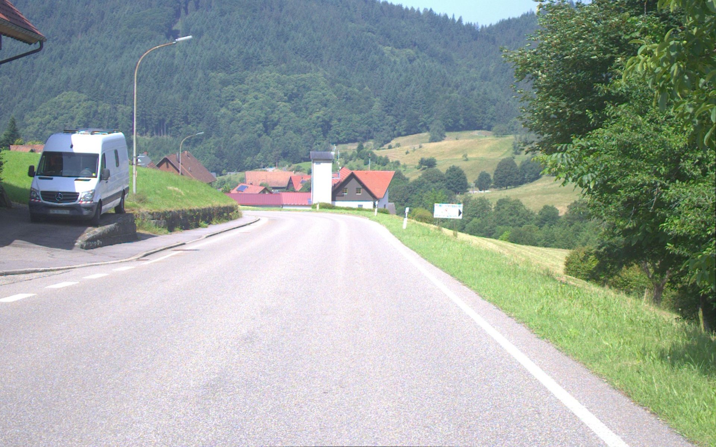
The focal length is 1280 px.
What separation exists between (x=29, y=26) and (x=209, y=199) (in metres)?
27.1

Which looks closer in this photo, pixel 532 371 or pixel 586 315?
pixel 532 371

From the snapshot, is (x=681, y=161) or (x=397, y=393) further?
(x=681, y=161)

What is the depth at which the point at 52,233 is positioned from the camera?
1318 inches

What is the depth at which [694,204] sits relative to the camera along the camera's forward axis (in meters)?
19.6

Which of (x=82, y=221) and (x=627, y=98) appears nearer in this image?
(x=627, y=98)

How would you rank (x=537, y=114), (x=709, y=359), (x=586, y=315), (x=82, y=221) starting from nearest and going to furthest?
(x=709, y=359) < (x=586, y=315) < (x=537, y=114) < (x=82, y=221)

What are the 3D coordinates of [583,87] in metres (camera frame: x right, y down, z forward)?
(4.27, -2.45, 23.93)

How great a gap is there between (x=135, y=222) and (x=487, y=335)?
26527mm

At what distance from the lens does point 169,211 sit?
47621 millimetres

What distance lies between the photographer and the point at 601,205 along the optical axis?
23547mm

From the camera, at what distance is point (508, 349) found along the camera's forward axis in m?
12.8

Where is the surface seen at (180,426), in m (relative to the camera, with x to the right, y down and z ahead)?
(-1.16, 1.36, 8.44)

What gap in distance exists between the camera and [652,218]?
72.0 ft

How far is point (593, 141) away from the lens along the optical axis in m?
23.0

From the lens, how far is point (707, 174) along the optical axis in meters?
19.8

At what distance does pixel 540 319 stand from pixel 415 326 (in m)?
1.70

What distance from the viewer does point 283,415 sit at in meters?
8.76

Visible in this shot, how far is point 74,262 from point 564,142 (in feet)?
34.7

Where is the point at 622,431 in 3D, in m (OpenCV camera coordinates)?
(1.76, 1.39, 8.43)

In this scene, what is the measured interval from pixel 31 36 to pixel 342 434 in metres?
31.6

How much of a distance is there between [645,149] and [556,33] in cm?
358

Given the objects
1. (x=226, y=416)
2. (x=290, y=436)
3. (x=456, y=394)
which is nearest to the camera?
(x=290, y=436)
